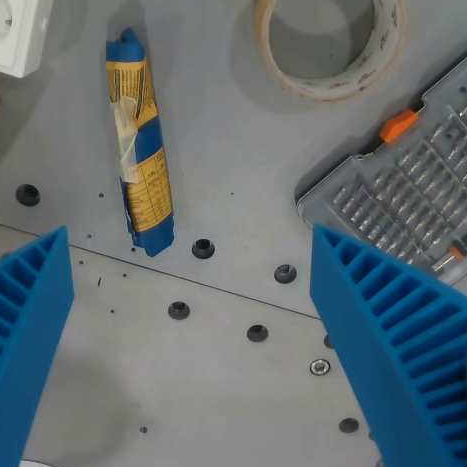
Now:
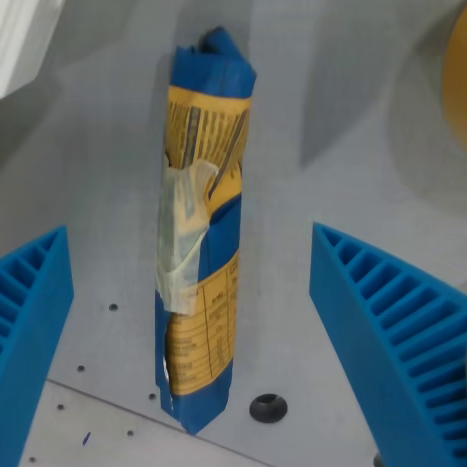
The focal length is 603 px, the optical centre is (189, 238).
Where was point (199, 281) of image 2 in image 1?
[137, 163]
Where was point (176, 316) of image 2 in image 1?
[128, 184]
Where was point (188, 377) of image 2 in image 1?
[142, 220]
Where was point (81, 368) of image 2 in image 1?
[89, 236]
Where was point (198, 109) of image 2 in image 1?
[118, 70]
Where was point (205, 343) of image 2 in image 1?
[148, 200]
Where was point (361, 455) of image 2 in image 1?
[265, 272]
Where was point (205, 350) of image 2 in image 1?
[149, 204]
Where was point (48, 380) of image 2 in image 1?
[71, 245]
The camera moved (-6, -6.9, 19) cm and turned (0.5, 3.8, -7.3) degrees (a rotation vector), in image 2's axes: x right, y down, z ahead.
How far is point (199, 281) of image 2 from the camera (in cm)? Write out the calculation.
Same point in image 1: (137, 163)
Lens distortion: small
Without the rotation = (137, 163) rotated by (-0.5, -3.8, 7.3) degrees = (106, 159)
Disparity in y = 159 - 281 = -122 px
Pixels from centre = 159 - 238 = -79 px
Depth = (focal length * move down - pixels from centre * move ahead) / disparity = (603 * (-6.9) - (-79) * 19) / (-122) = (-4160.7 - (-1501)) / (-122) = -2659.7 / (-122) = 21.8 cm
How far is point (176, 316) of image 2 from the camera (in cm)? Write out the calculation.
Same point in image 1: (128, 184)
Lens distortion: small
Without the rotation = (128, 184) rotated by (-0.5, -3.8, 7.3) degrees = (95, 179)
Disparity in y = 179 - 316 = -137 px
Pixels from centre = 179 - 238 = -59 px
Depth = (focal length * move down - pixels from centre * move ahead) / disparity = (603 * (-6.9) - (-59) * 19) / (-137) = (-4160.7 - (-1121)) / (-137) = -3039.7 / (-137) = 22.2 cm
